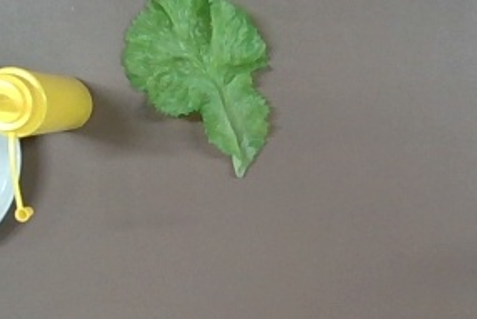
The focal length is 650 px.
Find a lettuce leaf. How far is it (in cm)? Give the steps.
Position in the image: (194, 49)
Opposite edges: (142, 11), (268, 116)
Apparent size = √((268 − 142)² + (116 − 11)²) = 164 px
Physical size ≈ 14.3 cm
Distance from the camera = focal length × physical size ÷ apparent size = 650 × 14.3 ÷ 164 = 56.7 cm
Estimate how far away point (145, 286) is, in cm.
62.6
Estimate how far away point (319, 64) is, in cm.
57.8
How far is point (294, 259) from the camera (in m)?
0.62
